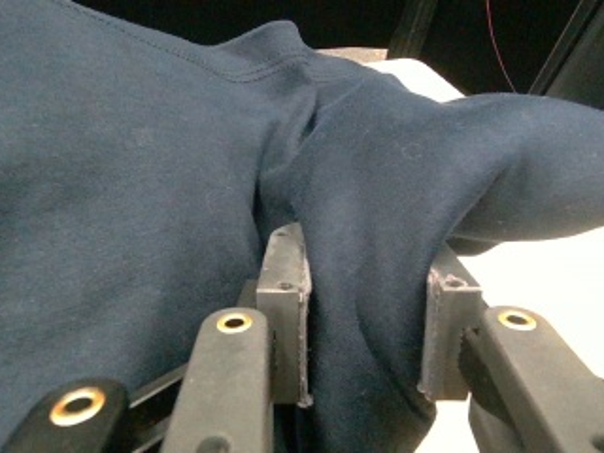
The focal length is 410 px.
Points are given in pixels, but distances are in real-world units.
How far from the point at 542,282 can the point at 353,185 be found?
1.006ft

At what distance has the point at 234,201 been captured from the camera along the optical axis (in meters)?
0.115

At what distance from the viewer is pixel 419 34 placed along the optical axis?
1.483 meters

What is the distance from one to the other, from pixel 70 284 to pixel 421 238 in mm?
71

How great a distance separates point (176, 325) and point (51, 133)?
4.9cm

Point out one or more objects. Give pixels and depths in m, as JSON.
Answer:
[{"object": "navy cloth", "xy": [106, 189], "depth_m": 0.092}]

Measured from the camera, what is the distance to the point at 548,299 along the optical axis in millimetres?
317

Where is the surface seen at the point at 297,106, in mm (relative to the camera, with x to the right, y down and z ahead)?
(-2, -44, 151)

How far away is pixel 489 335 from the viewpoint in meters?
0.063

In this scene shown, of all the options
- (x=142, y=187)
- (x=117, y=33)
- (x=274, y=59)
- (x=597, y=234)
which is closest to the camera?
(x=142, y=187)

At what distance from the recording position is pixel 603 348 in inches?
11.63

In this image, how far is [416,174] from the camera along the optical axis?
0.079 m

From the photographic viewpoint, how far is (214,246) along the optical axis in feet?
0.343

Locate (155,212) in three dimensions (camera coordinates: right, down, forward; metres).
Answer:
(-0.034, -0.003, 0.096)

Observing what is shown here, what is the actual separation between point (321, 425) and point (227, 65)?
12.7cm

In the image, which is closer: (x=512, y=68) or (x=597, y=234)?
(x=597, y=234)

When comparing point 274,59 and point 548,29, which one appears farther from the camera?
point 548,29

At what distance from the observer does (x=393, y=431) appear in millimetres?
82
